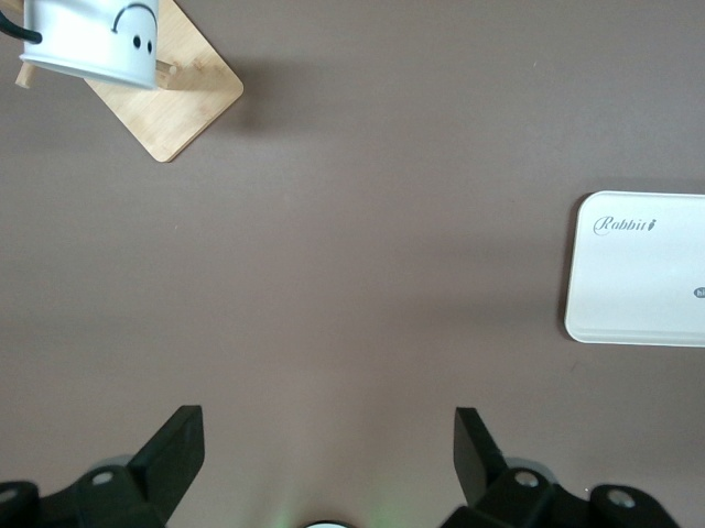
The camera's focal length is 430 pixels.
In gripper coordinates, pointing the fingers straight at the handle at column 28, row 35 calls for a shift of 0.211m to the left and 0.208m up.
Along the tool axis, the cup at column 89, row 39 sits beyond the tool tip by 0.155m.
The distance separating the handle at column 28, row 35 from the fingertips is 0.327m.
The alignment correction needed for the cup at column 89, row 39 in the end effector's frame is 0.179m to the left and 0.213m up.
